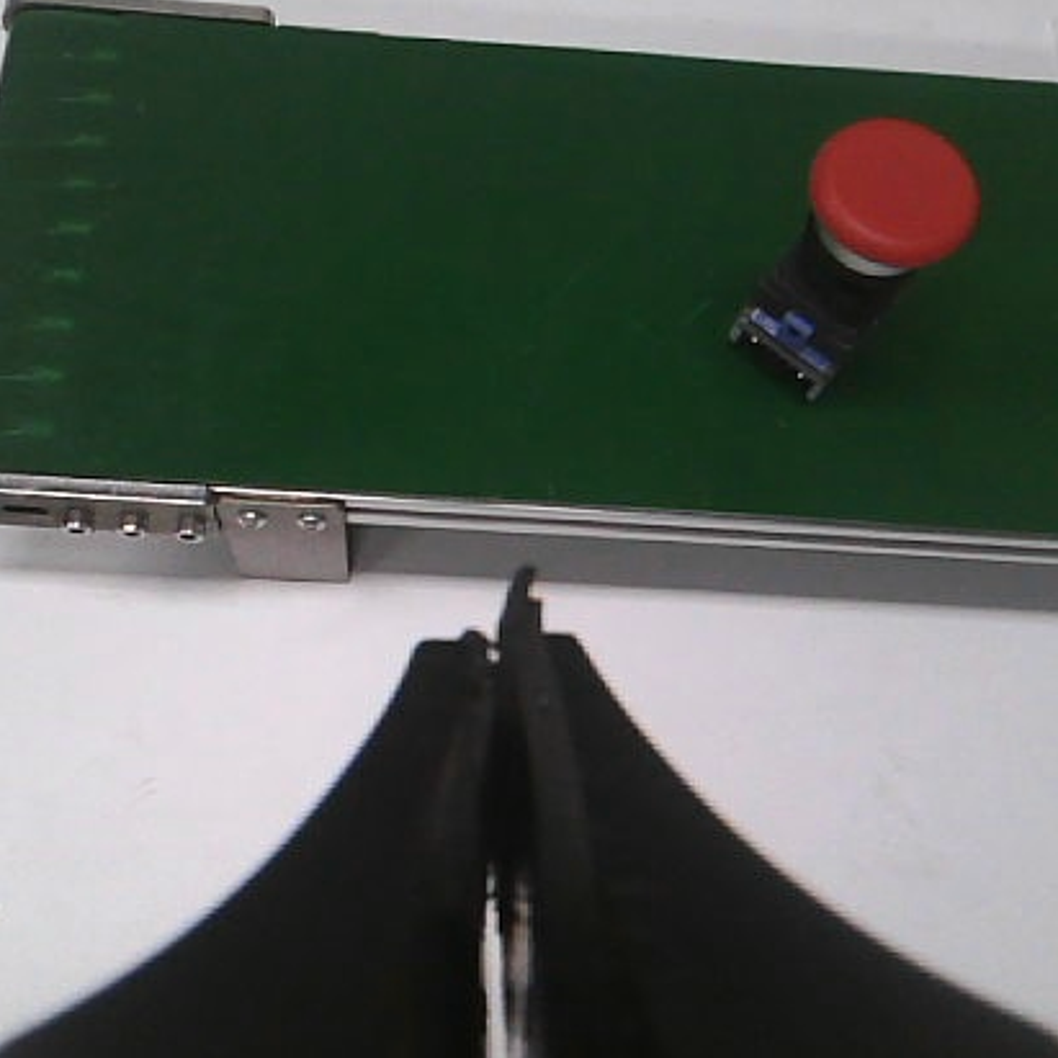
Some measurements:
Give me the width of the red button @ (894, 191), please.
Roughly 37 mm
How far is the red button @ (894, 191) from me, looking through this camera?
Roughly 290 mm
